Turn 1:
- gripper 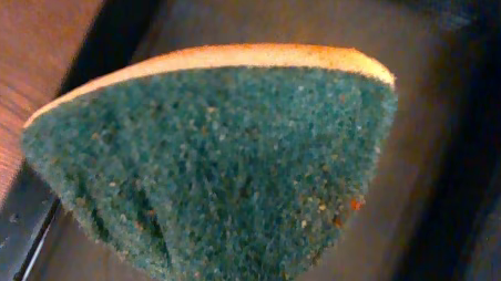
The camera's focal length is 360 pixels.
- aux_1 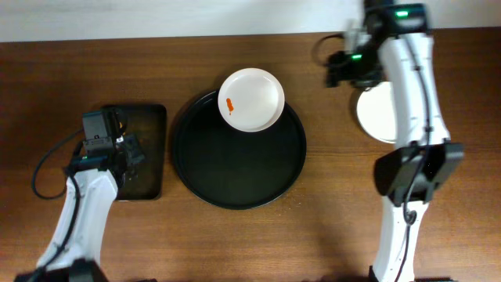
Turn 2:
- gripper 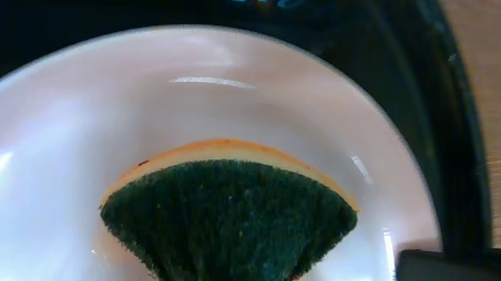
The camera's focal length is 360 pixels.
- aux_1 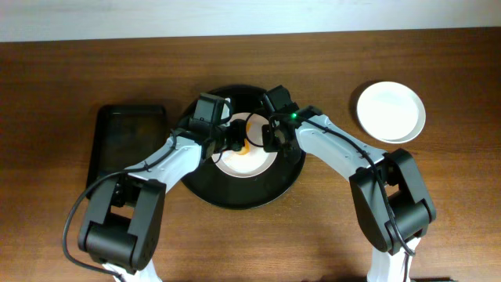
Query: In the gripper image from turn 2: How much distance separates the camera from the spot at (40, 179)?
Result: ~104 mm.
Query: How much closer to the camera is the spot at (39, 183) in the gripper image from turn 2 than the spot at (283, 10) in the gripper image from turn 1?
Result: 99 mm.
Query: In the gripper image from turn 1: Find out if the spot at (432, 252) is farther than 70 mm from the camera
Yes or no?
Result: Yes.
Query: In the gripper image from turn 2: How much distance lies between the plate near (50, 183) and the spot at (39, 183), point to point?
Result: ~3 mm.
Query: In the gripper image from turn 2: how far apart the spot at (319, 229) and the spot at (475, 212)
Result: ~162 mm.
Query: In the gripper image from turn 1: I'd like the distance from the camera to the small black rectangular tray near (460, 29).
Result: ~202 mm.
